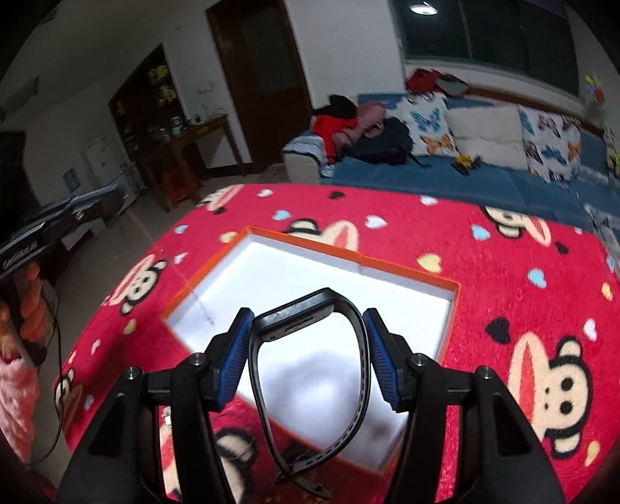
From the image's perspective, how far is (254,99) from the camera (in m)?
2.10

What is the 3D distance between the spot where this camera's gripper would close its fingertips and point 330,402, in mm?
106

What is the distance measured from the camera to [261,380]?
20.3 centimetres

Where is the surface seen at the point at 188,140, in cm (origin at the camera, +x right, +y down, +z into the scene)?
(-114.2, -104.9, 182.3)

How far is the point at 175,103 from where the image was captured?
7.517ft

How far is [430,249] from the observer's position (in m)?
0.28

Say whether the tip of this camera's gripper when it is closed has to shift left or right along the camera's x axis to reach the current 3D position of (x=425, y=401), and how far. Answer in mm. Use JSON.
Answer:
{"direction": "right", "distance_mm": 31}

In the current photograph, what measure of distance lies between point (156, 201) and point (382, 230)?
3.70 metres

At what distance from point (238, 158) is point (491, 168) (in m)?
2.44

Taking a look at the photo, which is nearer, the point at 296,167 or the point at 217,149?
the point at 296,167

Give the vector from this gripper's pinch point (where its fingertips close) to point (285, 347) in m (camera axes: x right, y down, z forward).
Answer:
(-0.026, 0.059, 0.096)

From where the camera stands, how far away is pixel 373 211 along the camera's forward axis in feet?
1.21

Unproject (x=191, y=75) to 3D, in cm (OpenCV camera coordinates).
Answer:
(-135.9, -201.3, 188.4)

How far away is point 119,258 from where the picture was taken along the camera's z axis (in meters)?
2.02

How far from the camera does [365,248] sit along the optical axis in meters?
0.31

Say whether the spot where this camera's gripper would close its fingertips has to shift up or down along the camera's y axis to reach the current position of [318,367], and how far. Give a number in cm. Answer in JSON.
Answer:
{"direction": "down", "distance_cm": 7.0}

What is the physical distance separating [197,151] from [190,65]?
3.837ft

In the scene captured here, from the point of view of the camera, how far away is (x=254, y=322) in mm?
104

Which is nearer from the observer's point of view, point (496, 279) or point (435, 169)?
point (496, 279)

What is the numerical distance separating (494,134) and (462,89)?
437 mm

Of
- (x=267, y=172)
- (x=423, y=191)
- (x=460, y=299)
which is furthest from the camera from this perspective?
(x=267, y=172)

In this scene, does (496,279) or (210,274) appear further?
(210,274)

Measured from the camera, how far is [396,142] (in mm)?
1168

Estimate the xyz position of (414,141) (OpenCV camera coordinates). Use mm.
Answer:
(640, -688, 1253)

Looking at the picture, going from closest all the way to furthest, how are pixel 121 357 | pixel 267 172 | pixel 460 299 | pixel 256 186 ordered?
pixel 460 299 < pixel 121 357 < pixel 256 186 < pixel 267 172

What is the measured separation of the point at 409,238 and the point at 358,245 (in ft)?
0.24

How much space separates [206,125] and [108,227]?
2.83 m
